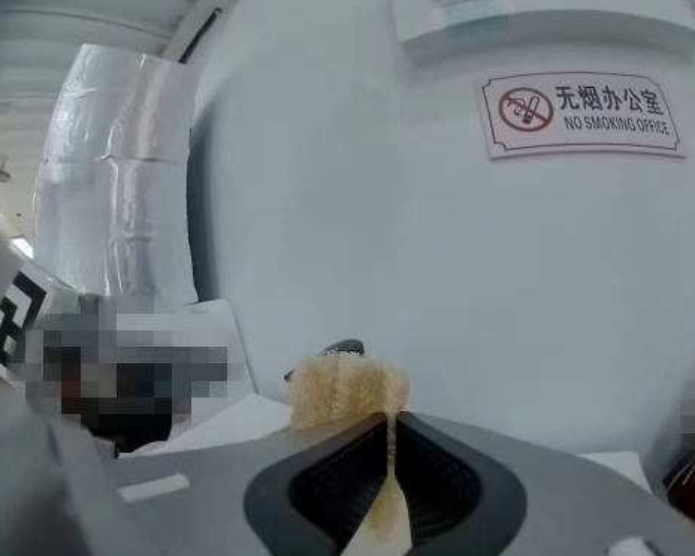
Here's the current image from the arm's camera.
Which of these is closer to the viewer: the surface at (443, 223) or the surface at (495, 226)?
the surface at (495, 226)

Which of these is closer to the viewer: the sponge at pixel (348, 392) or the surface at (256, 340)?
the sponge at pixel (348, 392)

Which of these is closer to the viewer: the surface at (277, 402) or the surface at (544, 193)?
the surface at (544, 193)

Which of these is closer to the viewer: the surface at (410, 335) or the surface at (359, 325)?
the surface at (410, 335)

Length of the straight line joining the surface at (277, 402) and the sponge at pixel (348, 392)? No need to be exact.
approx. 17 inches

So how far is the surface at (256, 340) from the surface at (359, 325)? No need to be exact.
approx. 11 inches

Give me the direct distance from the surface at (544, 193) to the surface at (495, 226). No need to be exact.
approx. 3 inches

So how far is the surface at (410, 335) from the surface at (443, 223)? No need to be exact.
approx. 6 inches

